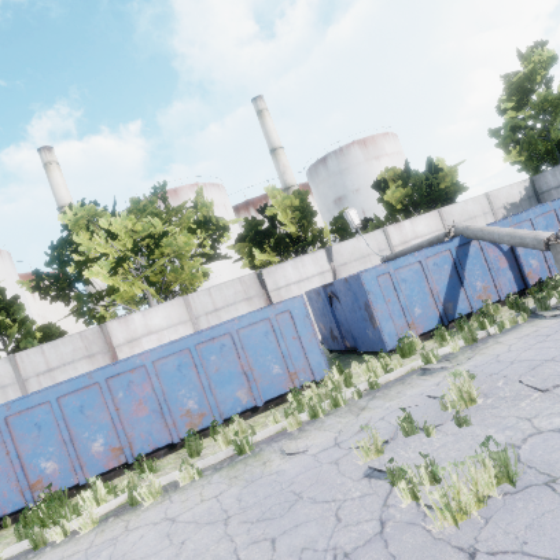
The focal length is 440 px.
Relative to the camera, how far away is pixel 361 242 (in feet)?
62.9

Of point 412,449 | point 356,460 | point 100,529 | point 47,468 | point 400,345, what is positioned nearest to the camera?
point 412,449

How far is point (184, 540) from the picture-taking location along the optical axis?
17.7 ft

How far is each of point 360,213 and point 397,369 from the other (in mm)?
47006

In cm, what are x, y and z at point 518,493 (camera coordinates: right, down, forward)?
(217, 195, 392)

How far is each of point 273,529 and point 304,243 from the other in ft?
48.5

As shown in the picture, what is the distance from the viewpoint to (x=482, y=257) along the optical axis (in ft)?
40.0

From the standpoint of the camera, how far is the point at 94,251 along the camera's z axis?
20716 mm

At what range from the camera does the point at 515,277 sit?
12375mm

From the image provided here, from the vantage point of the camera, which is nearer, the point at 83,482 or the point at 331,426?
the point at 331,426

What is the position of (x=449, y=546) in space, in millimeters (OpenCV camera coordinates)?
(1407, 2217, 3561)

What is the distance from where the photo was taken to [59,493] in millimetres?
8790

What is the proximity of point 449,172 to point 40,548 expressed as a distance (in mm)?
22959

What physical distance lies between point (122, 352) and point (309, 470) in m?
11.7

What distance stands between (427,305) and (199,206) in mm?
13048

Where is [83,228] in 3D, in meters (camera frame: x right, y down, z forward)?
(-8.21, -2.12, 18.54)

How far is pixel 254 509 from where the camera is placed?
18.1 feet

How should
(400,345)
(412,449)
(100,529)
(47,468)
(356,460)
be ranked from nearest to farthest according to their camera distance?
(412,449) → (356,460) → (100,529) → (47,468) → (400,345)

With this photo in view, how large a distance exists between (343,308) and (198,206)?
36.9ft

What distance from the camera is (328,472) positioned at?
228 inches

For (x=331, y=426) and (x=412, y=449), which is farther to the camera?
(x=331, y=426)

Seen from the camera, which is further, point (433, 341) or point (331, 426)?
point (433, 341)

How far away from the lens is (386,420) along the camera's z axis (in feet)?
22.7
